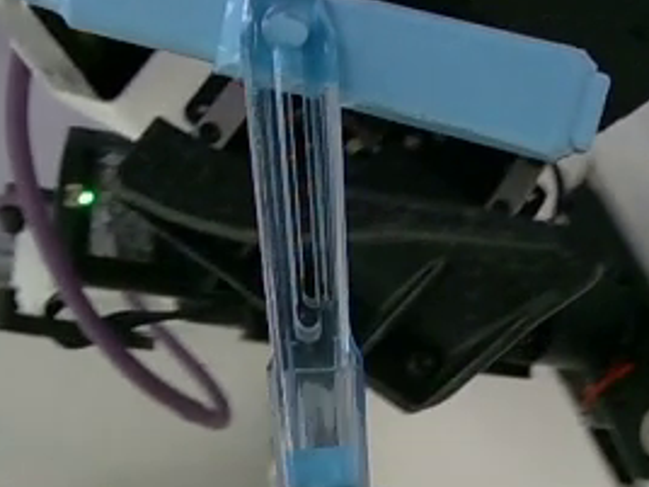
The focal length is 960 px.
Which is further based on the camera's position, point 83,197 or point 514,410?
point 514,410

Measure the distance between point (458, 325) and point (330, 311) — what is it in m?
0.120

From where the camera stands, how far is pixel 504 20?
0.867 ft

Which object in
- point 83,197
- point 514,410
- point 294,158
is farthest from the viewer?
point 514,410

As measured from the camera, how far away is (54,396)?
96.3cm

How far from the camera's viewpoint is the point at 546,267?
0.667ft

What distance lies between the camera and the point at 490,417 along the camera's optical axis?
705 millimetres

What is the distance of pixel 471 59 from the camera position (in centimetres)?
12.4

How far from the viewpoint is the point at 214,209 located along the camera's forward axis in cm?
23.9

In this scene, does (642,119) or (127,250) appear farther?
(642,119)

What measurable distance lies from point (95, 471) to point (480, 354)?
88.6 cm

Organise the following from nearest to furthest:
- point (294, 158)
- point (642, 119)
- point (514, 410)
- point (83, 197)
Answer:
point (294, 158)
point (83, 197)
point (642, 119)
point (514, 410)

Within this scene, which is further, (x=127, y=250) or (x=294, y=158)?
(x=127, y=250)

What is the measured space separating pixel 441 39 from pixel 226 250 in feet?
0.482

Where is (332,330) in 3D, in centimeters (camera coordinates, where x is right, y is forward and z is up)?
(0.1, 12.4, -1.1)

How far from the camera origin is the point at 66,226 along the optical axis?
32.0 cm

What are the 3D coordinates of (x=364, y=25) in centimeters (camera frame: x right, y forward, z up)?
(0.5, 12.2, 2.6)

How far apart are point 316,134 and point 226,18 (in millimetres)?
18

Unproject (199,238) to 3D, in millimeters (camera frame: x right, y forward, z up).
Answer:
(-33, 261, 1)

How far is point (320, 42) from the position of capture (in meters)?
0.119

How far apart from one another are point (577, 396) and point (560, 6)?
405 mm

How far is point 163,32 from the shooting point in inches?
4.98

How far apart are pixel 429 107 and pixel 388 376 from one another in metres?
0.134
